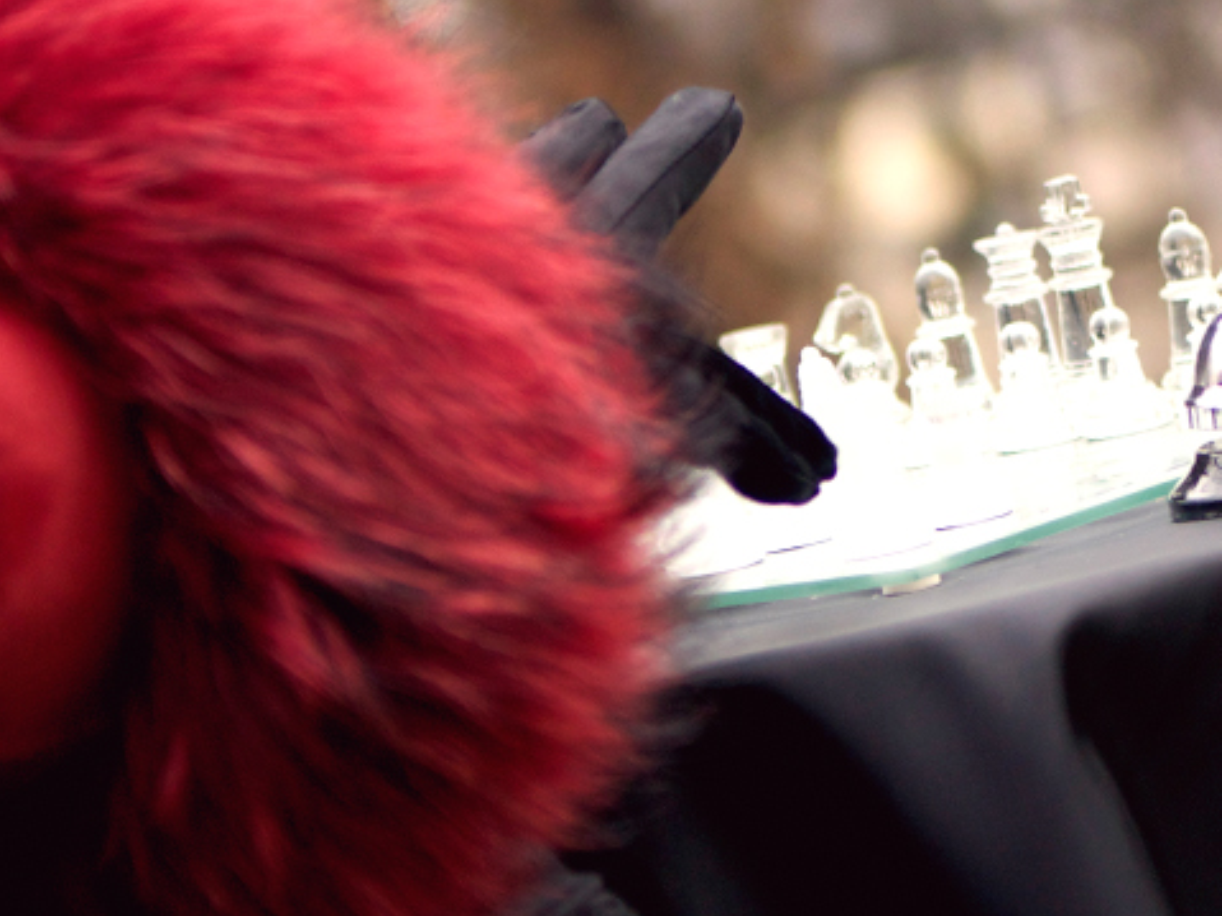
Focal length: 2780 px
(1) depth of the black leather glove near [641, 225]
A rough figure will do.
Solution: 78 cm
(2) Tell me how long the clear chess piece near [1075, 269] is, end to end. A rough figure will do.
Solution: 7 cm
(3) How far off is the clear chess piece near [1075, 269] from whoever took this picture? A rough figure will do.
Solution: 101 cm
